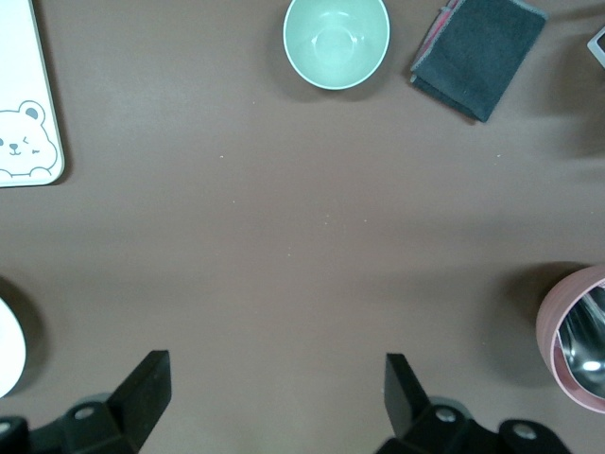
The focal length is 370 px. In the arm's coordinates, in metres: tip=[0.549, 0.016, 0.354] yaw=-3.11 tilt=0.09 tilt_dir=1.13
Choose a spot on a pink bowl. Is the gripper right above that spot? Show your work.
Pink bowl: at (565, 293)
Going straight down, the gripper lands at: (304, 222)
Error right in the image ~ 0.328 m
Error up in the image ~ -0.081 m
Image right, in the arm's axes = (cos(yaw), sin(yaw)) = (cos(-3.11), sin(-3.11)) = (-1.000, -0.032)
Image up, in the arm's axes = (-sin(yaw), cos(yaw)) = (0.032, -1.000)
Move = error right * image right + error up * image up = 0.328 * (-1.000, -0.032) + (-0.081) * (0.032, -1.000) = (-0.331, 0.071) m
Target = tip + move = (0.549, 0.016) + (-0.331, 0.071) = (0.218, 0.087) m
Length of the move = sqrt((-0.331)**2 + 0.071**2) = 0.339 m
Lined up (within 0.02 m)? 0.339 >= 0.02, so no
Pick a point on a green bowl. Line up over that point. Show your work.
Green bowl: at (335, 38)
Going straight down, the gripper lands at: (304, 222)
Error right in the image ~ 0.041 m
Error up in the image ~ 0.235 m
Image right, in the arm's axes = (cos(yaw), sin(yaw)) = (cos(-3.11), sin(-3.11)) = (-1.000, -0.032)
Image up, in the arm's axes = (-sin(yaw), cos(yaw)) = (0.032, -1.000)
Move = error right * image right + error up * image up = 0.041 * (-1.000, -0.032) + 0.235 * (0.032, -1.000) = (-0.033, -0.236) m
Target = tip + move = (0.549, 0.016) + (-0.033, -0.236) = (0.516, -0.220) m
Length of the move = sqrt((-0.033)**2 + (-0.236)**2) = 0.238 m
Lined up before moving (within 0.02 m)? 0.238 >= 0.02, so no
